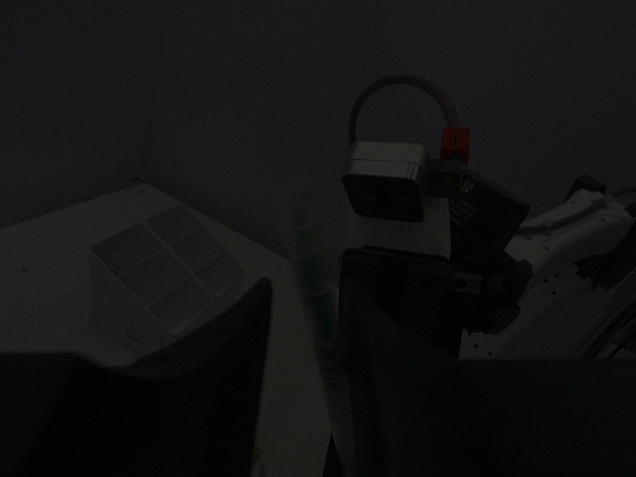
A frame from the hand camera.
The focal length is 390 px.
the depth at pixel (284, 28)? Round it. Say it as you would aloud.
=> seventy-three centimetres
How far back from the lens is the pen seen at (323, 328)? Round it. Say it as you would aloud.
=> twelve centimetres
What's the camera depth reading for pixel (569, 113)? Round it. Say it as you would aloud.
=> sixty-two centimetres
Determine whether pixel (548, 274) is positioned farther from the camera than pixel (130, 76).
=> no
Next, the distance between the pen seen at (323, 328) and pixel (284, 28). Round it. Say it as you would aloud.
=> seventy-five centimetres
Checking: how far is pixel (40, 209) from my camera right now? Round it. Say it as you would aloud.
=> seventy-three centimetres
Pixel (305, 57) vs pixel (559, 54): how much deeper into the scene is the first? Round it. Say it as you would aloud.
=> fourteen centimetres
